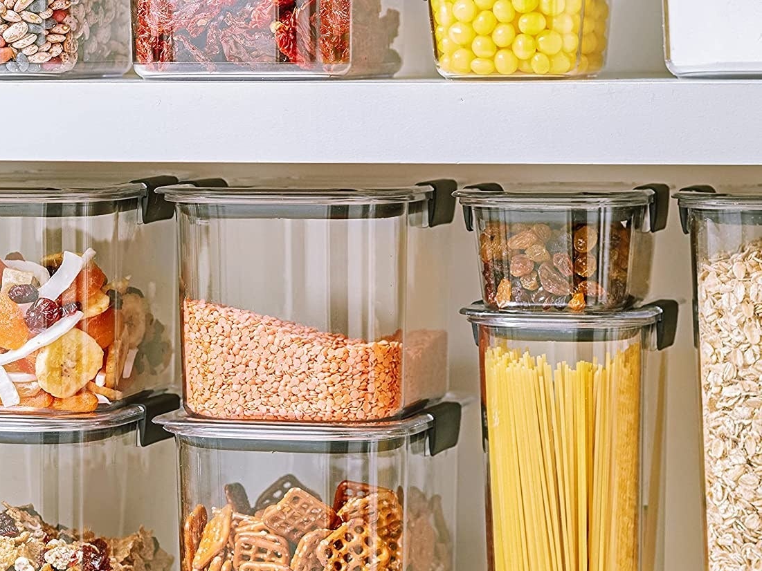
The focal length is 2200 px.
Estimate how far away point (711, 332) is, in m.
1.262
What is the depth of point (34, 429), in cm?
133.2
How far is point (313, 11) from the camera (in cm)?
127.6
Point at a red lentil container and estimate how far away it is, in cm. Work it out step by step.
Pixel: (307, 303)
Opposite edges: (180, 290), (442, 313)
Span in the image = √((442 - 180)² + (313 - 290)²) = 263 px
True span ≈ 15.6 cm
Depth = focal length · true span / span in the image = 2200 · 15.6 / 263 = 130.5 cm
